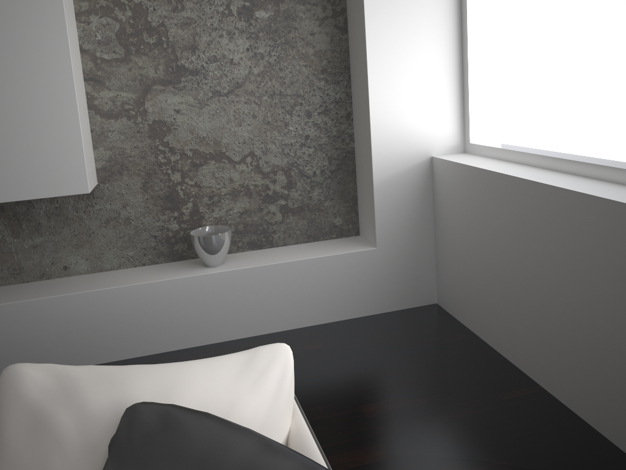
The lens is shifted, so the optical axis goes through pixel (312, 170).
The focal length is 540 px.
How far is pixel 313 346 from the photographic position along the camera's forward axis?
2.74m

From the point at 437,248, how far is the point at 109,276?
181cm

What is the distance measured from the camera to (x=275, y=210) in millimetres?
3123

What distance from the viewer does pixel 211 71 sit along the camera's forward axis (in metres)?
2.93

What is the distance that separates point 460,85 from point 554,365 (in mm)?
1518

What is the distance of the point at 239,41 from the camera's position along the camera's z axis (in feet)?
9.66

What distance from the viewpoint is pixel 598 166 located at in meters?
2.10

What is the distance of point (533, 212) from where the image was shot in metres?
2.19

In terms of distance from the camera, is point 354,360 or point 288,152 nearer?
point 354,360

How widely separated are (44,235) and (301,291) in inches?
54.8

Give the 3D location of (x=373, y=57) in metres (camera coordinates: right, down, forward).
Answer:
(0.32, -0.60, 2.85)

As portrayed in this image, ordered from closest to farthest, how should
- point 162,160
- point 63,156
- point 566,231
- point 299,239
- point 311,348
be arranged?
point 566,231 → point 63,156 → point 311,348 → point 162,160 → point 299,239

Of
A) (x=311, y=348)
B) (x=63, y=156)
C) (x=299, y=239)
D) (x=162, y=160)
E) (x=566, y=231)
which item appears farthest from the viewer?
(x=299, y=239)

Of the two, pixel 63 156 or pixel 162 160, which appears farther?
pixel 162 160

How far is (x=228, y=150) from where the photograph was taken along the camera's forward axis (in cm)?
301

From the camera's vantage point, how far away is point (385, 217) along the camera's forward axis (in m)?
3.00

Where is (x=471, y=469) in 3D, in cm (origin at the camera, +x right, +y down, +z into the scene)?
(53, 101, 181)

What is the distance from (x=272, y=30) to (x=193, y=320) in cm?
161

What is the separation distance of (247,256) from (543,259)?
156 centimetres

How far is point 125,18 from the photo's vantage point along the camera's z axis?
9.13 ft

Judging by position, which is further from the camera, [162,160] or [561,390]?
[162,160]

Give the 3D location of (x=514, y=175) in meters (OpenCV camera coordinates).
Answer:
(0.86, 0.02, 2.29)

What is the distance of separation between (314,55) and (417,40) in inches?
22.7
